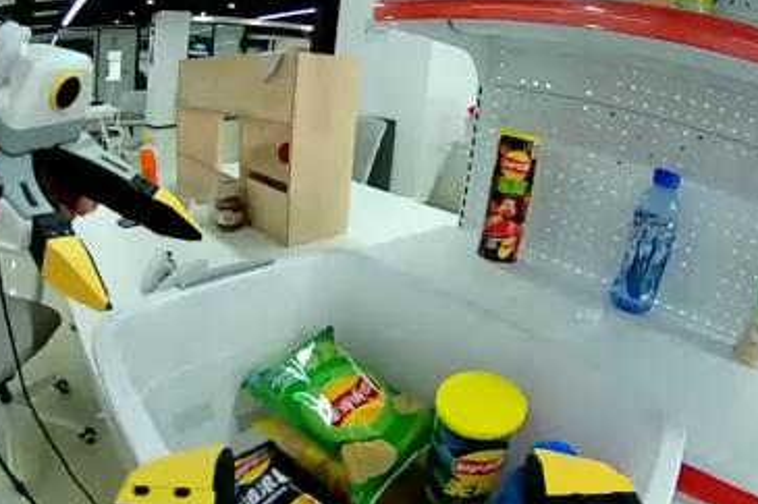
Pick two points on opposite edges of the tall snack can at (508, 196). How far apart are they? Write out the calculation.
Actual size ≈ 20.1 cm
Edges: (498, 259), (520, 132)
Apparent size = √((520 - 498)² + (259 - 132)²) = 129 px
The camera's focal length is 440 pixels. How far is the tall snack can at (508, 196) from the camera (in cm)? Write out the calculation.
Distance from the camera = focal length × actual size / apparent size = 440 × 20.1 / 129 = 68.6 cm
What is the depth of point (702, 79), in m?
0.49
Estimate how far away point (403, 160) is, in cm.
326.0
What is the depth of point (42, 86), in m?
0.19
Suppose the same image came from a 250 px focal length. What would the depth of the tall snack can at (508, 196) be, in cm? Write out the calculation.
Distance from the camera = focal length × actual size / apparent size = 250 × 20.1 / 129 = 39.0 cm
